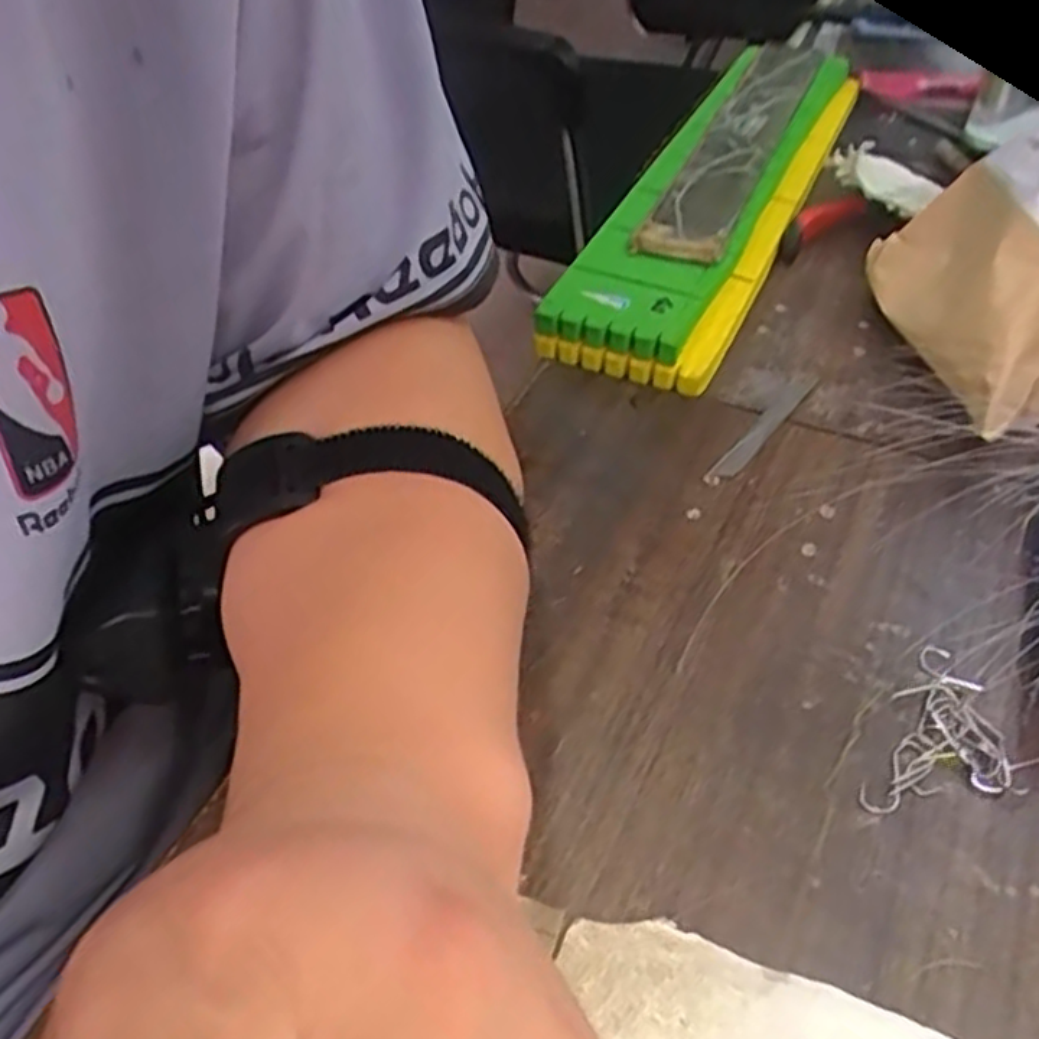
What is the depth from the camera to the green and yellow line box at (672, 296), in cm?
51.0
